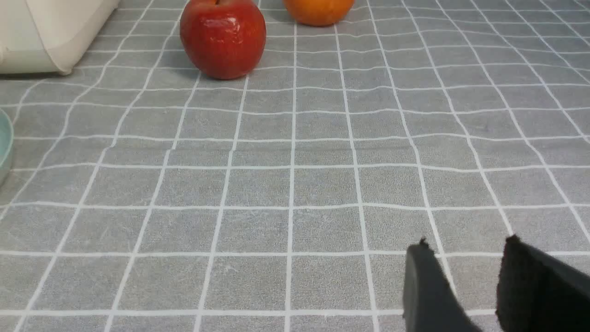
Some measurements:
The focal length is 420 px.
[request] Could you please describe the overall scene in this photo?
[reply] The photo looks across a grey surface covered with a grid of white lines. A red apple and a round orange item sit near the top edge, with part of a cream-coloured object at the upper left and a sliver of something pale green at the left edge. Dark gripper fingers reach in from the lower right.
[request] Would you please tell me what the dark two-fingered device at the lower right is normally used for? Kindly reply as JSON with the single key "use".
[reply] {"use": "grasping and holding objects"}
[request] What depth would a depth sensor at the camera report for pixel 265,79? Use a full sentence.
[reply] The distance from the camera to pixel 265,79 is 43.6 centimetres.
